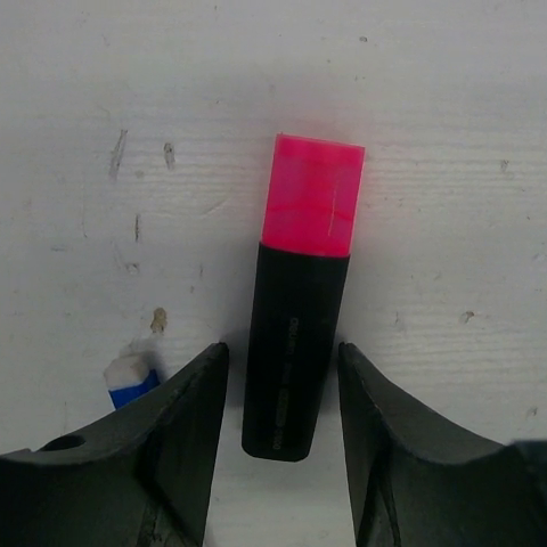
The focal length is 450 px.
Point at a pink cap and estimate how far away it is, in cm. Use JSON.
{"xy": [313, 194], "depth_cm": 12.4}
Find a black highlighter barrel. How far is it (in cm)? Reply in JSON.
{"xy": [293, 343], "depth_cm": 13.5}
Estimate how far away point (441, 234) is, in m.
0.14
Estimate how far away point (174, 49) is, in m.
0.13
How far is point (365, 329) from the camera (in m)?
0.15
